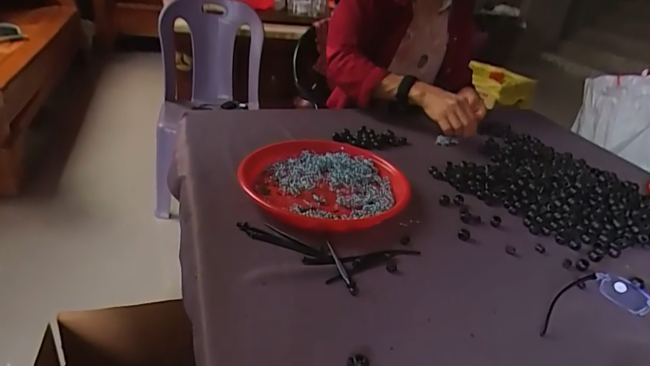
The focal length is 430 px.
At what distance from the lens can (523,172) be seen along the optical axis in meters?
0.721

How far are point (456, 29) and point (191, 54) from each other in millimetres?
1163

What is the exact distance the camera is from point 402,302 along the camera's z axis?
48.3cm

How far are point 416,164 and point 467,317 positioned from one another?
47.4cm

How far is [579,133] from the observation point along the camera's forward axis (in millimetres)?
1145

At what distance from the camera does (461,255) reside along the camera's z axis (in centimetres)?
56.5

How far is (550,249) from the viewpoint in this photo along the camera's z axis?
1.978 feet

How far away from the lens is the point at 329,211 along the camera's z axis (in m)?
0.614

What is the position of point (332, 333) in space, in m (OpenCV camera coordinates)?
(0.007, 0.146, 0.419)

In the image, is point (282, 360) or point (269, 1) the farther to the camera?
point (269, 1)

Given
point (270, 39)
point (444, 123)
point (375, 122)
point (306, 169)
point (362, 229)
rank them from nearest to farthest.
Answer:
point (362, 229)
point (306, 169)
point (444, 123)
point (375, 122)
point (270, 39)

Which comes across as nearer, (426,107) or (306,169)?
(306,169)

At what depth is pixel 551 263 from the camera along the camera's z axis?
575 mm

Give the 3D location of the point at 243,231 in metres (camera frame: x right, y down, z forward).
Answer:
(-0.105, 0.063, 0.557)

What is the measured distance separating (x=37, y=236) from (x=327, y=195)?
1.176 m

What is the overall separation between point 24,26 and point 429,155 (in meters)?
2.026

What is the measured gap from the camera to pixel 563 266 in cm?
57.2

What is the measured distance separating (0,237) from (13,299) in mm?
195

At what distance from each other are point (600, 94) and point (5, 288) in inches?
69.20

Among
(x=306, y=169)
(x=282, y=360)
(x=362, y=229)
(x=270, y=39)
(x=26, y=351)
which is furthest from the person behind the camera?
(x=270, y=39)

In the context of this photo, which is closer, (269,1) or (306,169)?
(306,169)

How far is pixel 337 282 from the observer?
0.491 meters

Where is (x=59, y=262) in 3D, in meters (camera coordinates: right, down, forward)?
(-0.852, 0.257, 1.388)
